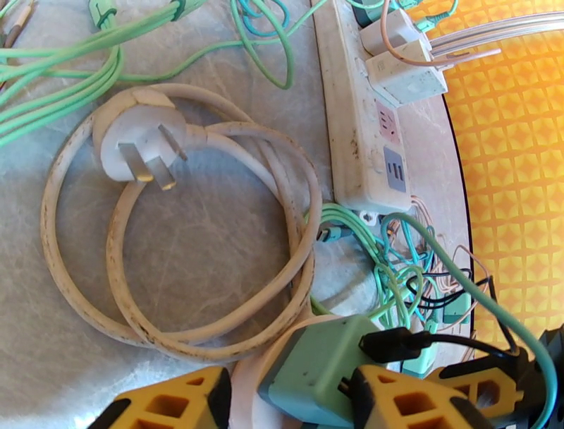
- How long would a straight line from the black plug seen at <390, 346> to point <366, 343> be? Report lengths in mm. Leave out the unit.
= 9
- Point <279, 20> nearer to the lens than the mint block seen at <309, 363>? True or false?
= false
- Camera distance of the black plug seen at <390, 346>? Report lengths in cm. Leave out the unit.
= 8.8
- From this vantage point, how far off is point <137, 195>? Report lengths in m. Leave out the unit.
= 0.114
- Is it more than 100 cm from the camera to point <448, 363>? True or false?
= false
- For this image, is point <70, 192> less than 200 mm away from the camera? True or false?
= true
